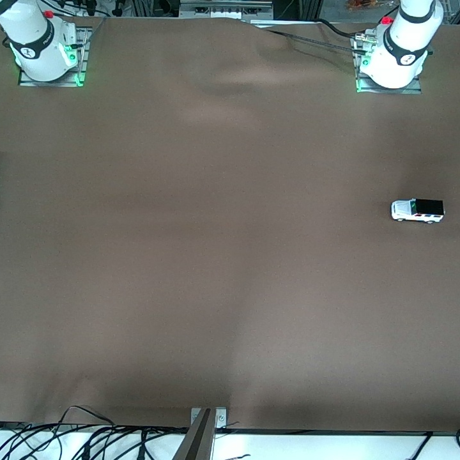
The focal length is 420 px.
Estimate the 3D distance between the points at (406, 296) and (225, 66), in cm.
82.3
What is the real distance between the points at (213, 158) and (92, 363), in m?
0.620
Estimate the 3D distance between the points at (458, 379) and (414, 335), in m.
0.133
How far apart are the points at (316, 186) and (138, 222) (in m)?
0.493
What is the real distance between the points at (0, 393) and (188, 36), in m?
1.114
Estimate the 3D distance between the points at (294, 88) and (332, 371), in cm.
79.9
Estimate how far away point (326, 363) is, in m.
1.000
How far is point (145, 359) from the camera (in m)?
1.000
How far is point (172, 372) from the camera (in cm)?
99.1
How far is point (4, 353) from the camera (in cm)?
100.1
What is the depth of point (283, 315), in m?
1.036
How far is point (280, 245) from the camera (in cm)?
109.3
